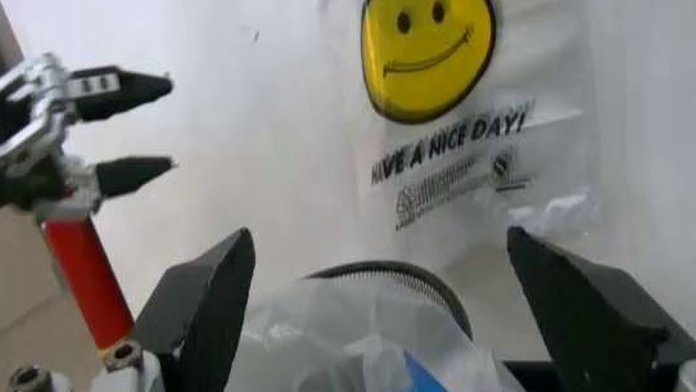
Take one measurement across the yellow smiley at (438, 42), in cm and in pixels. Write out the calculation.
True size ≈ 14.0 cm
Edge pixels: (361, 42), (493, 42)
Apparent size = 493 - 361 = 132 px
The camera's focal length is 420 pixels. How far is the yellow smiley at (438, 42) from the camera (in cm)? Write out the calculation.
Distance = focal length × true size / apparent size = 420 × 14.0 / 132 = 44.5 cm
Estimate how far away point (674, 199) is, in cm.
41.3
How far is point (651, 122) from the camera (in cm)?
40.1
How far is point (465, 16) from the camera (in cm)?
42.5
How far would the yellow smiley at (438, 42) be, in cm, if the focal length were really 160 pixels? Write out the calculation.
Distance = focal length × true size / apparent size = 160 × 14.0 / 132 = 17.0 cm
